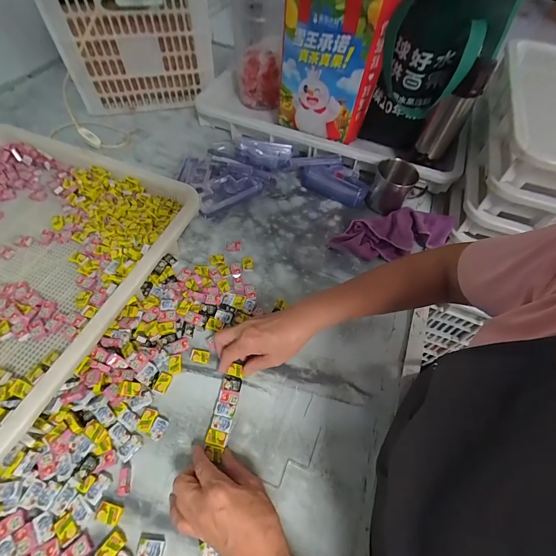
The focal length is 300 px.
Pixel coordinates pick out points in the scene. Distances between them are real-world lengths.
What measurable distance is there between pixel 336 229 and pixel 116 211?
412 mm

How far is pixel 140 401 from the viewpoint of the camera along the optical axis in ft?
1.324

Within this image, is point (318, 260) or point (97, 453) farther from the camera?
point (318, 260)

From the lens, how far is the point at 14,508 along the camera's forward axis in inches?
13.09

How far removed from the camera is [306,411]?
414 millimetres

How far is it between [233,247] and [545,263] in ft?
1.424

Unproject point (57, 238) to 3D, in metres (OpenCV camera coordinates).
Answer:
(-0.377, -0.067, 0.515)

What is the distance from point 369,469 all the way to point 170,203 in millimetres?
533

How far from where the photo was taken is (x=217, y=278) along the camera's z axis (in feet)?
1.693

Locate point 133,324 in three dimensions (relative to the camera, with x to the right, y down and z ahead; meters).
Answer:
(-0.215, 0.070, 0.447)

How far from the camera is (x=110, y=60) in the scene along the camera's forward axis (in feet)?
2.371

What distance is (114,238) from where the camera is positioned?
500 mm

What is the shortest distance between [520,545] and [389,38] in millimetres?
596

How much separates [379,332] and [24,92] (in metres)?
1.124

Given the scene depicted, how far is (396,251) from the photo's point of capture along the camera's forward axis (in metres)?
0.560

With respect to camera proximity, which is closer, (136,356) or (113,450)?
(113,450)

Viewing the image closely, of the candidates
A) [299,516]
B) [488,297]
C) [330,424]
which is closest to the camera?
[488,297]

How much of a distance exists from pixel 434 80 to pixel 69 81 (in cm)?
82.1

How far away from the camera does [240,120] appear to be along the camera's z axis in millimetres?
719

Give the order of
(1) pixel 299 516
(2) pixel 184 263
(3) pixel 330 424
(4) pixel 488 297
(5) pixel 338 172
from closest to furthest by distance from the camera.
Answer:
(4) pixel 488 297 < (1) pixel 299 516 < (3) pixel 330 424 < (2) pixel 184 263 < (5) pixel 338 172

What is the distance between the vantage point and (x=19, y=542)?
319 millimetres

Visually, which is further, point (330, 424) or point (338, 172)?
point (338, 172)

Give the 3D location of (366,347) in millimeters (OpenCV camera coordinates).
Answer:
(139, 109, 474)
